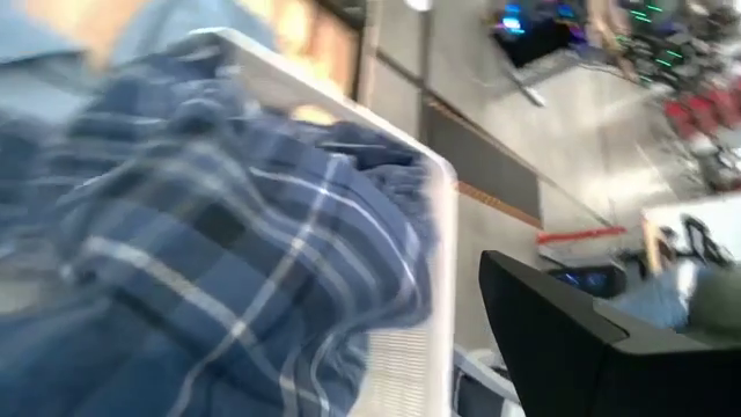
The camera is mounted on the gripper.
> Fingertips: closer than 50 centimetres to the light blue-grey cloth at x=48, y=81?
Yes
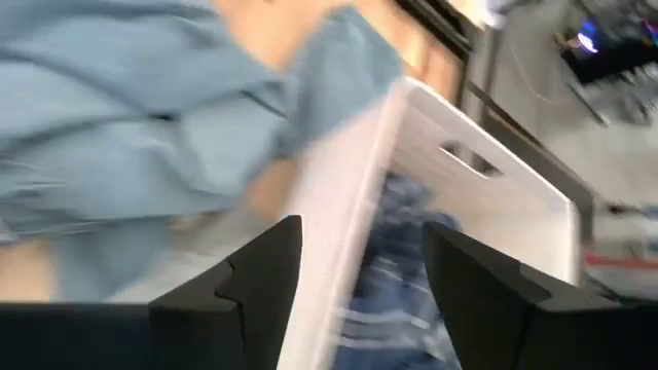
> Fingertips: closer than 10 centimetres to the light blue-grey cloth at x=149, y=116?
No
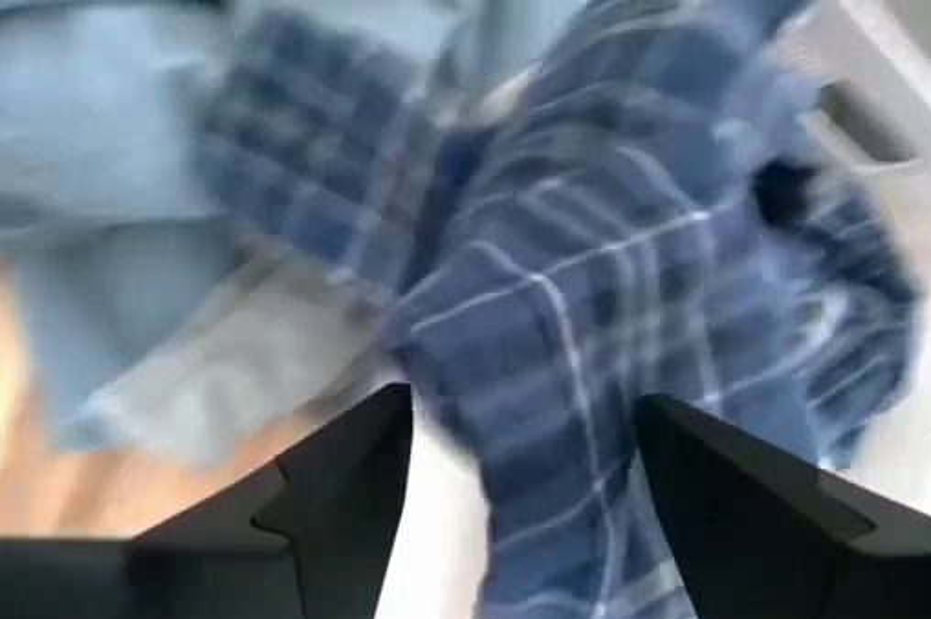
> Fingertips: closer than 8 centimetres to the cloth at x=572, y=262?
Yes
